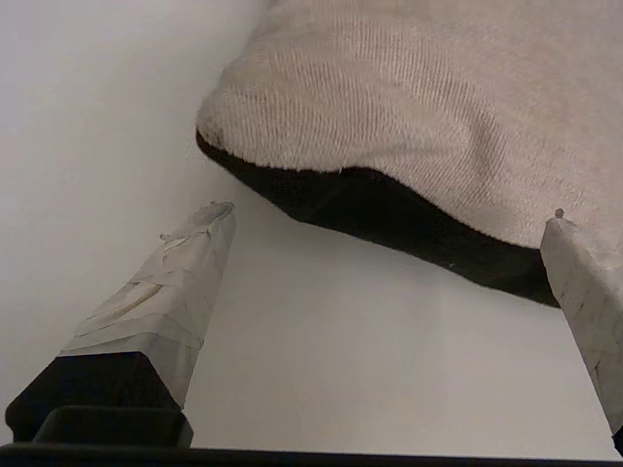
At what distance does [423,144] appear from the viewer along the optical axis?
15.8 cm

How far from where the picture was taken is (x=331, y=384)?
0.675ft

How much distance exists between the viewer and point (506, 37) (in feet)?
0.61

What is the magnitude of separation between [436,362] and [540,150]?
0.12m

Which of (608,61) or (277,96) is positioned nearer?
(277,96)

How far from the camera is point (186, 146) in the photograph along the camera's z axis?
0.799ft

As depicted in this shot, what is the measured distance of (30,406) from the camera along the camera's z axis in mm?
76

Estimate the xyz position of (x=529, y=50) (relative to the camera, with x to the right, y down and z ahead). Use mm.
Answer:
(103, -86, 190)

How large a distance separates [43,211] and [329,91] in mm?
151

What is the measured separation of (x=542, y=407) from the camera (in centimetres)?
23.2

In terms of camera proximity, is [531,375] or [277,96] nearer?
[277,96]

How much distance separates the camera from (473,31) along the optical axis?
0.18m

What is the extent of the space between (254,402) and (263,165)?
4.37 inches

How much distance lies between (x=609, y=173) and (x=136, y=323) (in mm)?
216

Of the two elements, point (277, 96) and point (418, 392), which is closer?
point (277, 96)

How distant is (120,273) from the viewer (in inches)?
8.11

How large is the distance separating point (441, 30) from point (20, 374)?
0.22m

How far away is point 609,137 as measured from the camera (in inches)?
7.86

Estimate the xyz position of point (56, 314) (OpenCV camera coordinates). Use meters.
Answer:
(-0.108, 0.035, 0.191)

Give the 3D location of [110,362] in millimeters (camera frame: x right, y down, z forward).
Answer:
(-37, 24, 82)

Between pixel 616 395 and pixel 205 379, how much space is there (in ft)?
0.52
